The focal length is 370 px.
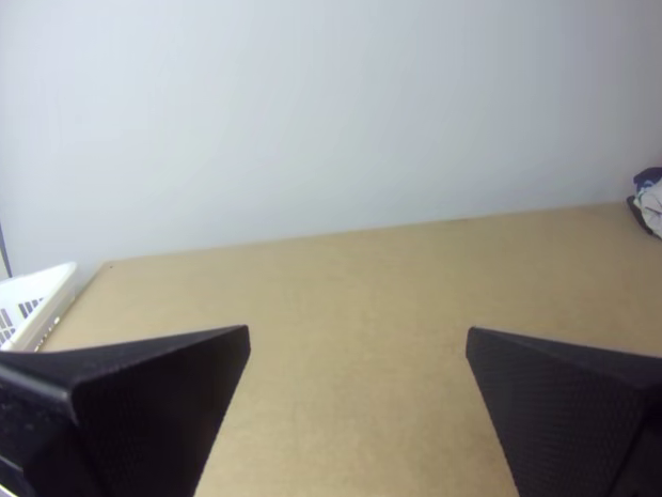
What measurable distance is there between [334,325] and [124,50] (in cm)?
52.2

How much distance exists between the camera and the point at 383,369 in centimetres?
27.6

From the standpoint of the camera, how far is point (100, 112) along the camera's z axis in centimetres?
50.3

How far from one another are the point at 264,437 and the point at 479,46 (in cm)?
59.5

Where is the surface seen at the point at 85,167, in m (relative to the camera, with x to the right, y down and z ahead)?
(-0.445, -0.143, 0.548)

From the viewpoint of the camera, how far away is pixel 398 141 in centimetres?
56.7

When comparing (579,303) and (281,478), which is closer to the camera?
(281,478)

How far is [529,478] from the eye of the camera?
65 millimetres

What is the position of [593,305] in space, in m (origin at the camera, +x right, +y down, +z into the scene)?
(0.279, 0.062, 0.320)

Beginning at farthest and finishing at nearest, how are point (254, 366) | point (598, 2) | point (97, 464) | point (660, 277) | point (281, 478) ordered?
point (598, 2), point (660, 277), point (254, 366), point (281, 478), point (97, 464)

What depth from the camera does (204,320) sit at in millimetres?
353

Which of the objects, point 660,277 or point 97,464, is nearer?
point 97,464

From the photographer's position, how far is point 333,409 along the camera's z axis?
0.24 meters

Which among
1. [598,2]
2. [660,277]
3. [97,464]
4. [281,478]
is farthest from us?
[598,2]

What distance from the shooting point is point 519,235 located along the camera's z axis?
1.670 ft

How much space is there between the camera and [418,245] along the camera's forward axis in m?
0.49

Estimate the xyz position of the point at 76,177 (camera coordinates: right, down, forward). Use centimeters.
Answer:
(-47.5, -12.7, 55.6)

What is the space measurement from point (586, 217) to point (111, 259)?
0.83 meters

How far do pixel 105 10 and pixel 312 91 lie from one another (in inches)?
15.01

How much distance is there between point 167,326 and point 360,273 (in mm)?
226

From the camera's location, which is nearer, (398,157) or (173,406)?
(173,406)

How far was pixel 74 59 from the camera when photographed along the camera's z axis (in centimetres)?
44.7

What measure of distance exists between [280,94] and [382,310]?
359mm
